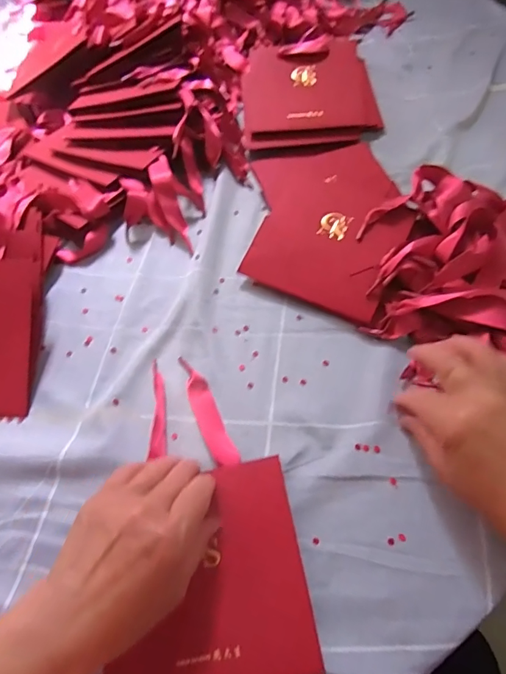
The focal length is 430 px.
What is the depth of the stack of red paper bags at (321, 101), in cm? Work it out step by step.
Edge pixels: (242, 94), (373, 94)
Physical size ≈ 16.8 cm
Apparent size = 373 − 242 = 131 px
Distance = focal length × physical size / apparent size = 430 × 16.8 / 131 = 55.1 cm
